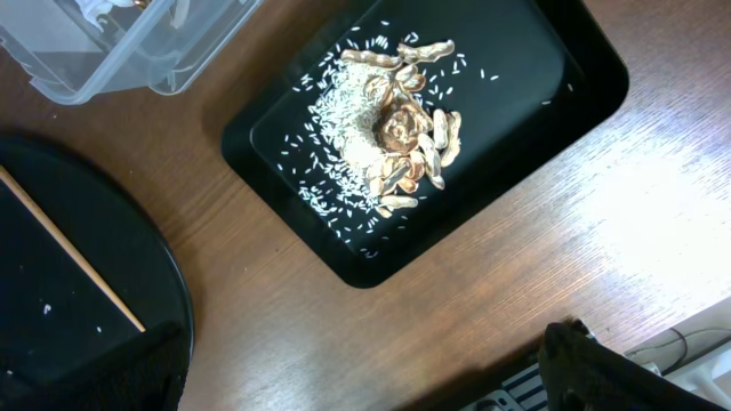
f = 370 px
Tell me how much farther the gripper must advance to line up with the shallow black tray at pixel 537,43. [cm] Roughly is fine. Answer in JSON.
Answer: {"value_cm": 24}
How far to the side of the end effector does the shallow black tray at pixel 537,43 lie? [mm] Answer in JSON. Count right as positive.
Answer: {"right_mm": 135}
